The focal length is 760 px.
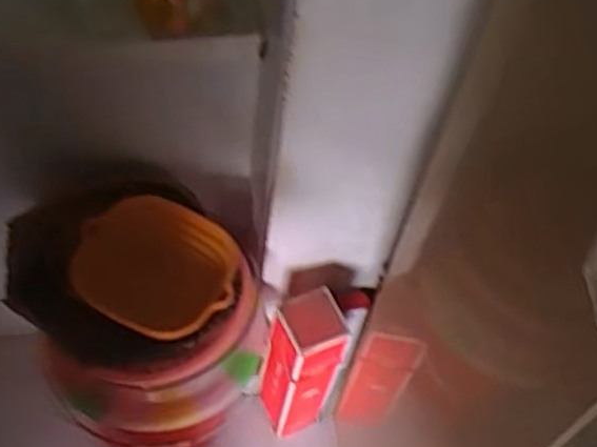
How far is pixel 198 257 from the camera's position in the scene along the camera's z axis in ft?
3.49

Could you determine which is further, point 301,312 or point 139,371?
point 301,312

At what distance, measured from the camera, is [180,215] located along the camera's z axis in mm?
1085

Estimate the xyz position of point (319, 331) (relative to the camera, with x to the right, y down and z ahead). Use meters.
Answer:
(0.032, 0.165, 1.163)

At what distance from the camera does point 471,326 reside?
1.28 metres

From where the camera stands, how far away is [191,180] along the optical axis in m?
1.17

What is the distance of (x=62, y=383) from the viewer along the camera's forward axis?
3.673 feet

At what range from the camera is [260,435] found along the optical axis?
1.39m

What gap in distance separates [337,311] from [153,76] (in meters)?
0.46

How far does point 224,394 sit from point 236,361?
55mm

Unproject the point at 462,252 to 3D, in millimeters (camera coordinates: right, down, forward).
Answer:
(272, 49, 1272)

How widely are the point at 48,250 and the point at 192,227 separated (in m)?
0.20

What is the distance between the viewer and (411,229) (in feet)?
4.18

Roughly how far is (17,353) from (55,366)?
53.4 centimetres

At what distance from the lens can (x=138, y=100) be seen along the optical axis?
1027 millimetres

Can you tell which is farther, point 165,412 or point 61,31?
point 165,412

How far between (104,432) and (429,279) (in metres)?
0.59

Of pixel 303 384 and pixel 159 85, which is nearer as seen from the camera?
pixel 159 85

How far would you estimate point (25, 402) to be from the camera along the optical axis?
5.278 ft

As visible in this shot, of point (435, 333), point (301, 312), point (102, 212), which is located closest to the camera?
point (102, 212)

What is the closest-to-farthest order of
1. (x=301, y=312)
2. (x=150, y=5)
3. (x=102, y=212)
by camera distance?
1. (x=150, y=5)
2. (x=102, y=212)
3. (x=301, y=312)

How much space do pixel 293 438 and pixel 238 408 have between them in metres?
0.11

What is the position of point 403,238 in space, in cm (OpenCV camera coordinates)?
(17.6, 2.5, 128.3)
